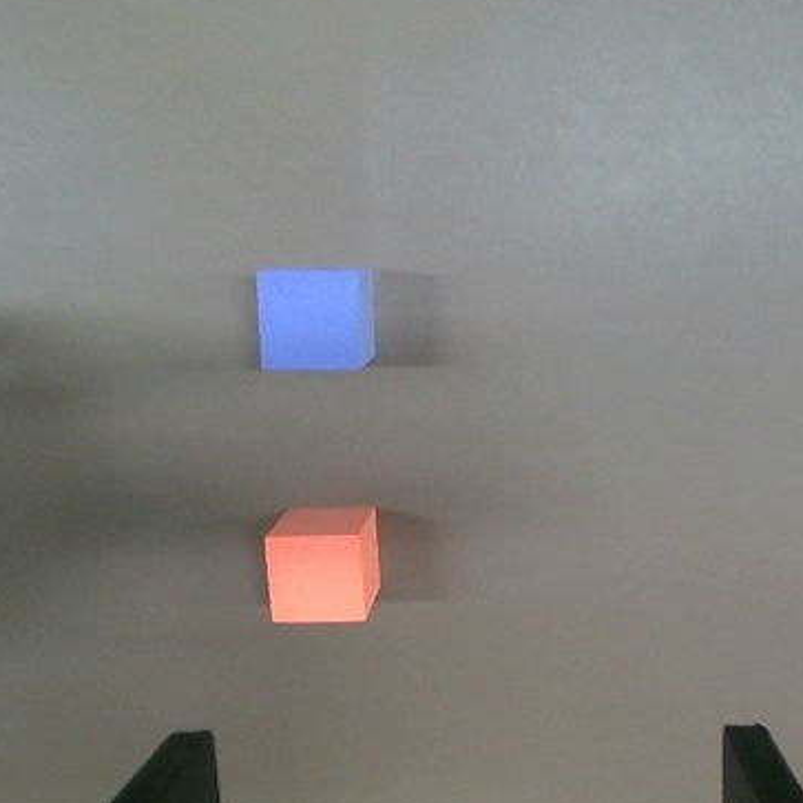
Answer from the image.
Q: What forward advance puts the fingertips level with the orange block at x=324, y=549? Tell me briefly.
A: About 38.0 cm, forward only.
Q: camera to the blue block at x=313, y=310 distance pls
Tell me briefly.
A: 51.3 cm from the camera.
Q: If you want to line up with the orange block at x=324, y=549, is it a left or a right move? Tell me briefly.
A: Should be left.
